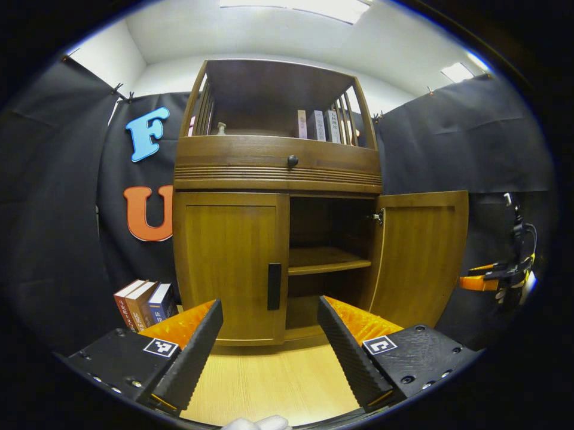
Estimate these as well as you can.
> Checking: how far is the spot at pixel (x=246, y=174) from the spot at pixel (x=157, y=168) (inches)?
24 in
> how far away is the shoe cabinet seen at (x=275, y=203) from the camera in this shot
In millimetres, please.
426 mm
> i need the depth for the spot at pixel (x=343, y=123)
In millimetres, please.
666 mm
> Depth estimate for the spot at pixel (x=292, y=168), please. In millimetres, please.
433 mm
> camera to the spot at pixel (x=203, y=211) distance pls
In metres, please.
0.38 m
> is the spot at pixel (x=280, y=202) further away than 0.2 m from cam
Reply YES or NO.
YES
